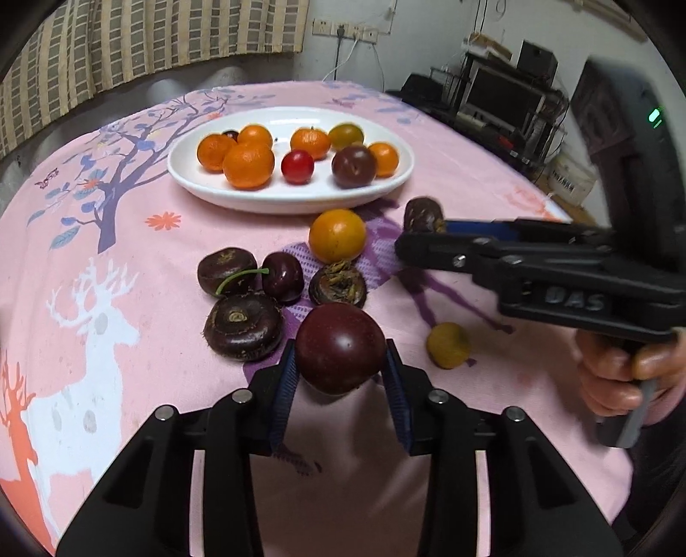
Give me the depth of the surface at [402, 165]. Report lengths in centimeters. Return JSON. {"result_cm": 24.1}
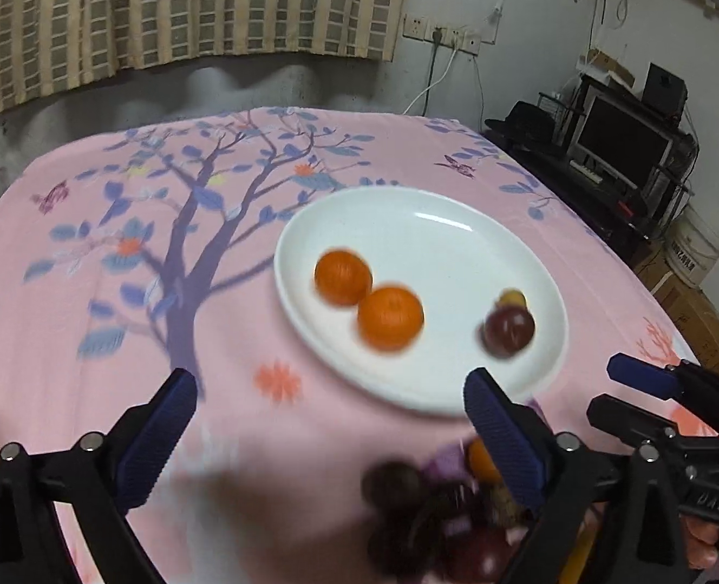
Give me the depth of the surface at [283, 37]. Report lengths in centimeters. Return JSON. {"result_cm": 71.6}
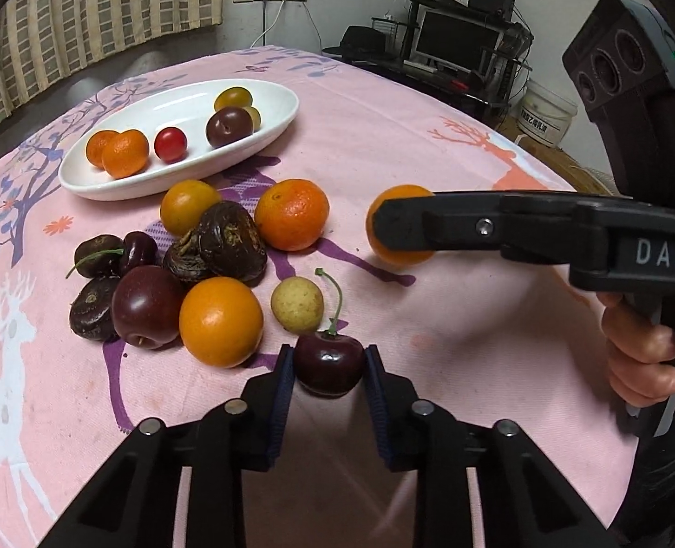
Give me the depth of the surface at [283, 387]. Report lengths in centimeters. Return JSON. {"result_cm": 9.3}
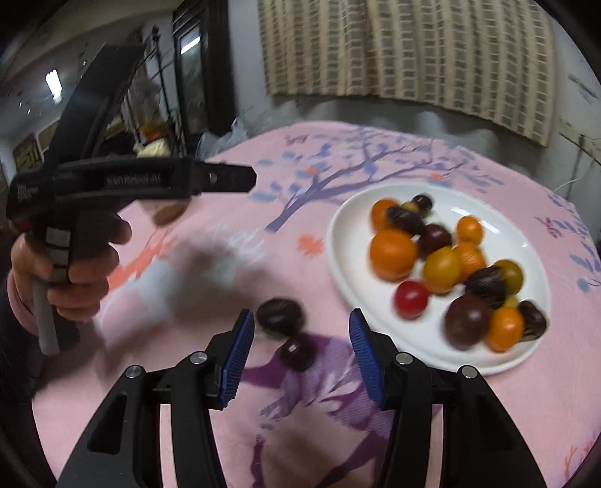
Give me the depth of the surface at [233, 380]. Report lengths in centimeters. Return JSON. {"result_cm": 7.7}
